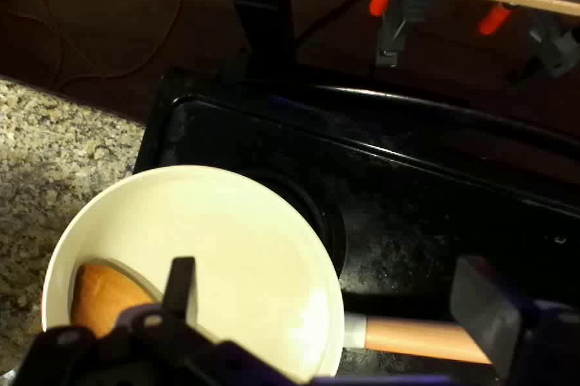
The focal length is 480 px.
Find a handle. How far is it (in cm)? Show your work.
Position in the image: (431, 338)
Edges: (415, 355), (420, 320)
Span in pixels = √((420 - 415)² + (355 - 320)²) = 35 px
Actual span ≈ 3.1 cm
Distance from the camera = focal length × actual span / span in pixels = 480 × 3.1 / 35 = 42.5 cm
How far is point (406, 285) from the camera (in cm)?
47.7
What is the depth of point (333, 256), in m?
0.486
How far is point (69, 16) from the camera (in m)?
1.469
